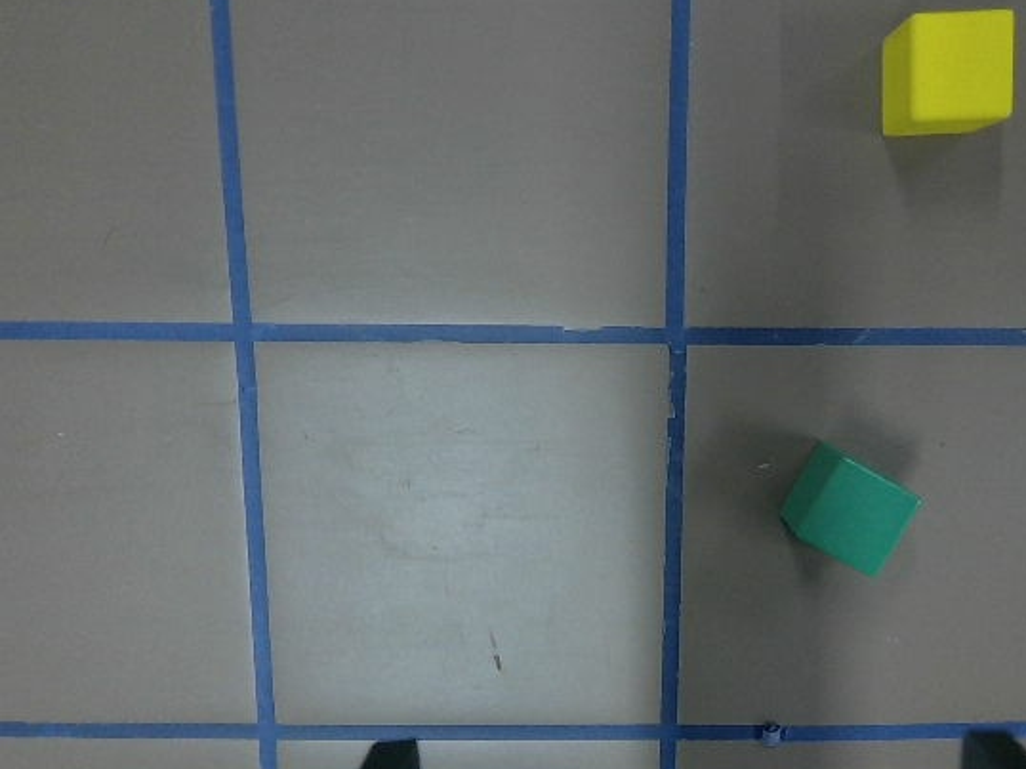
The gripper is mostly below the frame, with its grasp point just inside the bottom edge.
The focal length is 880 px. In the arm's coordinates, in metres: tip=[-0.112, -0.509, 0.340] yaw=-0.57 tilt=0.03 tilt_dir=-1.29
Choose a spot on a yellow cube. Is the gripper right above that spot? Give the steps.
Yellow cube: pixel (948, 71)
Where the gripper would land: (628, 457)
Offset right in the image ≈ 0.155 m
Offset up in the image ≈ 0.192 m
Image right, in the arm's axes = (cos(yaw), sin(yaw)) = (cos(-0.57), sin(-0.57)) = (0.842, -0.540)
Image up, in the arm's axes = (-sin(yaw), cos(yaw)) = (0.540, 0.842)
Move = offset right × image right + offset up × image up = 0.155 × (0.842, -0.540) + 0.192 × (0.540, 0.842) = (0.234, 0.078) m
New position = tip + move = (-0.112, -0.509) + (0.234, 0.078) = (0.122, -0.431) m
Length of the move = √(0.234² + 0.078²) = 0.247 m
Lined up (within 0.02 m)? 0.247 ≥ 0.02, so no
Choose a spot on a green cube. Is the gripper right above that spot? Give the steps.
Green cube: pixel (851, 508)
Where the gripper would land: (628, 457)
Offset right in the image ≈ 0.113 m
Offset up in the image ≈ -0.020 m
Image right, in the arm's axes = (cos(yaw), sin(yaw)) = (cos(-0.57), sin(-0.57)) = (0.842, -0.540)
Image up, in the arm's axes = (-sin(yaw), cos(yaw)) = (0.540, 0.842)
Move = offset right × image right + offset up × image up = 0.113 × (0.842, -0.540) + (-0.020) × (0.540, 0.842) = (0.084, -0.078) m
New position = tip + move = (-0.112, -0.509) + (0.084, -0.078) = (-0.028, -0.587) m
Length of the move = √(0.084² + (-0.078)²) = 0.115 m
Lined up (within 0.02 m)? 0.115 ≥ 0.02, so no
